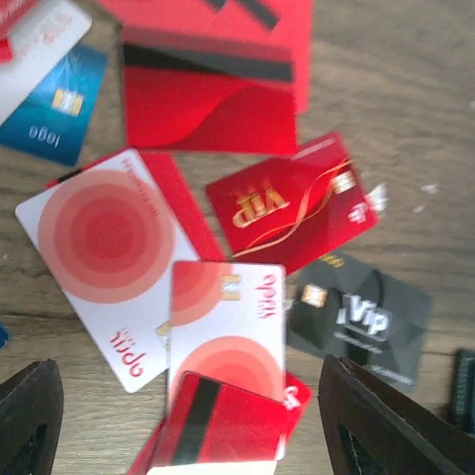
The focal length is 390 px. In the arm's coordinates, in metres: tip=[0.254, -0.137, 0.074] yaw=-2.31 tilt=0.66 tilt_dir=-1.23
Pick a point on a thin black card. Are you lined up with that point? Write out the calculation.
Thin black card: at (353, 312)
Where the gripper would land if it went straight down: (136, 348)
Offset right in the image: about 0.110 m
Offset up in the image: about 0.011 m
Image right, in the arm's axes = (cos(yaw), sin(yaw)) = (cos(-2.31), sin(-2.31)) = (-0.674, -0.739)
Image up, in the arm's axes = (-sin(yaw), cos(yaw)) = (0.739, -0.674)
Move = offset right * image right + offset up * image up = 0.110 * (-0.674, -0.739) + 0.011 * (0.739, -0.674) = (-0.066, -0.089) m
Goal = tip + move = (0.254, -0.137) + (-0.066, -0.089) = (0.188, -0.226) m
Distance to move = sqrt((-0.066)^2 + (-0.089)^2) = 0.111 m
Lined up (within 0.02 m)? 0.111 >= 0.02, so no
